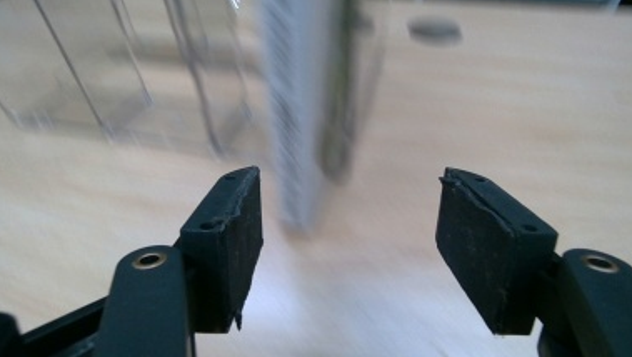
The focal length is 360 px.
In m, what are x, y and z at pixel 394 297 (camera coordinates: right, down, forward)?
(0.033, 0.051, 0.153)

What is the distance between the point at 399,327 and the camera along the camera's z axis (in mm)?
144

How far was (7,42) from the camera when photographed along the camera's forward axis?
0.365 metres

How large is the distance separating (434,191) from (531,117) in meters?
0.102

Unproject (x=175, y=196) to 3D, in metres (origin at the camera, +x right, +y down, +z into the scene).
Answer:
(-0.078, 0.010, 0.202)

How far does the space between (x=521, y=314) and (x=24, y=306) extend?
19.2 centimetres

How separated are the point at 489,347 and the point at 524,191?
0.304 feet

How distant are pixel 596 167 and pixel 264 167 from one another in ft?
0.625

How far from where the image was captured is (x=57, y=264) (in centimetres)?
17.4

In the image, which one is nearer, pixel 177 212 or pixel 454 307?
pixel 454 307

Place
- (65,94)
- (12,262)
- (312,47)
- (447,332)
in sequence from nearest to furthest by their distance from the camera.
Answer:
(312,47) → (447,332) → (12,262) → (65,94)

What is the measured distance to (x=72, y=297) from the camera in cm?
16.0

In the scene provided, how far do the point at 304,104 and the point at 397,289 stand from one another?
8.8 centimetres

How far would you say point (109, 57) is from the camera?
330 mm

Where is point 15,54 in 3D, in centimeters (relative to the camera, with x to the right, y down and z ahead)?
(-28.2, -11.7, 34.4)

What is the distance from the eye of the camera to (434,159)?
8.40 inches

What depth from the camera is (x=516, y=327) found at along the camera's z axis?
0.073 meters

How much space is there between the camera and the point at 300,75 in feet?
0.396

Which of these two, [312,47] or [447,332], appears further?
[447,332]

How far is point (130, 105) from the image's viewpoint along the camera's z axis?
25.8 centimetres

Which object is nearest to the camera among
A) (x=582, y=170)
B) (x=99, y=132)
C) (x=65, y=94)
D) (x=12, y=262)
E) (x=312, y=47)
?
(x=312, y=47)

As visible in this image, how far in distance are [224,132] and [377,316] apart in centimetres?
13.8

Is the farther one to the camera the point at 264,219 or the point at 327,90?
the point at 264,219
